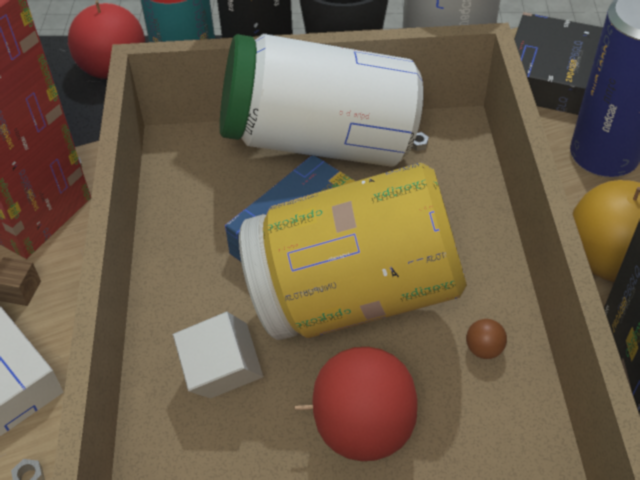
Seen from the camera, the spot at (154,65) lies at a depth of 65.7 cm.
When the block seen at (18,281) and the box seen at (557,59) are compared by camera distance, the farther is the box.
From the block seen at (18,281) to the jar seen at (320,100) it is 23.5 cm.
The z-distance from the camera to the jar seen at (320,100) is 58.4 cm.
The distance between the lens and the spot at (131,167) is 63.5 cm.
